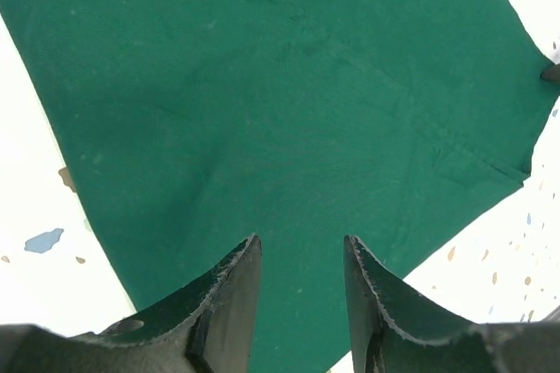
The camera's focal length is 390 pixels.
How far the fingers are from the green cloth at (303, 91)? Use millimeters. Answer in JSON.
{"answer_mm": 166}
